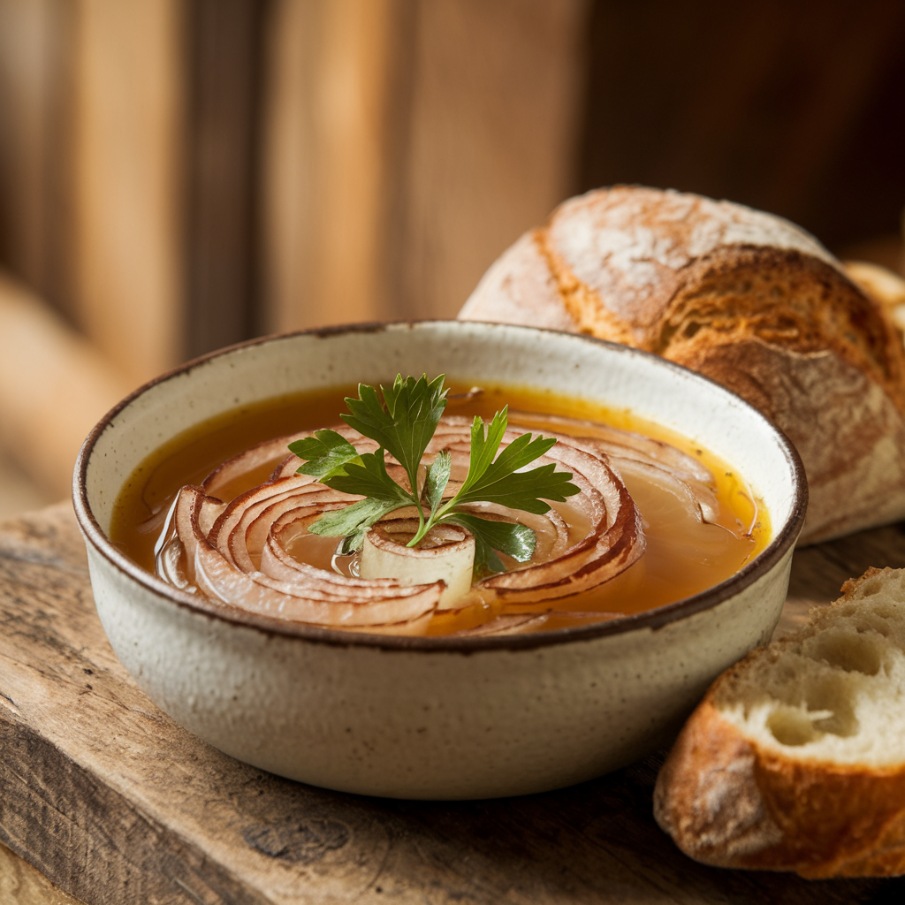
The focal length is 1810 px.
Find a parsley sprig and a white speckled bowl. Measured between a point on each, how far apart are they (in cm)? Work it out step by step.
Parsley sprig: pixel (408, 448), depth ≈ 40.8 cm
White speckled bowl: pixel (431, 680), depth ≈ 34.4 cm
Difference across the image ≈ 4.5 cm
Depth difference = 40.8 − 34.4 = 6.4 cm
Straight-line distance = √(difference across the image² + depth difference²) = √(4.5² + 6.4²) = 7.8 cm
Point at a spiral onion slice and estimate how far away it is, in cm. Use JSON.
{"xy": [389, 604], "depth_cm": 36.4}
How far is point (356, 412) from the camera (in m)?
0.403
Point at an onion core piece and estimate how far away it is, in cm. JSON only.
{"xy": [421, 559], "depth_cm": 37.9}
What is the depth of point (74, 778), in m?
0.388
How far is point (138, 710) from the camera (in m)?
0.409
